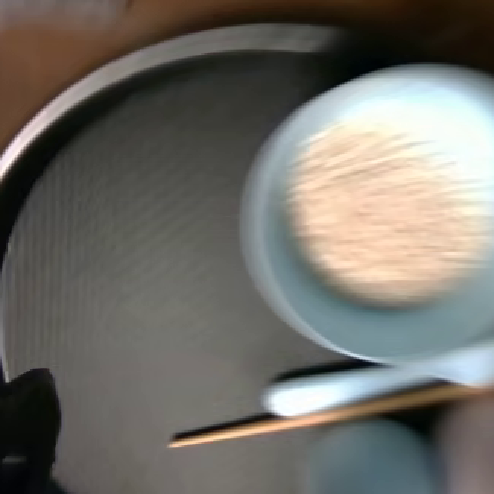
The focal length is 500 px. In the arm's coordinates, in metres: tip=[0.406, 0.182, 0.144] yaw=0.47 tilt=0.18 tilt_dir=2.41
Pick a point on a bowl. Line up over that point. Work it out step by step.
Bowl: at (450, 95)
Spot straight below the gripper: (327, 227)
Error right in the picture ≈ 0.050 m
Error up in the picture ≈ 0.060 m
Picture right, in the arm's axes = (cos(yaw), sin(yaw)) = (cos(0.47), sin(0.47)) = (0.892, 0.453)
Picture up, in the arm's axes = (-sin(yaw), cos(yaw)) = (-0.453, 0.892)
Move = error right · picture right + error up · picture up = 0.050 · (0.892, 0.453) + 0.060 · (-0.453, 0.892) = (0.017, 0.076) m
Goal = tip + move = (0.406, 0.182) + (0.017, 0.076) = (0.423, 0.258) m
Length of the move = √(0.017² + 0.076²) = 0.078 m
Lined up before the move (within 0.02 m)? 0.078 ≥ 0.02, so no
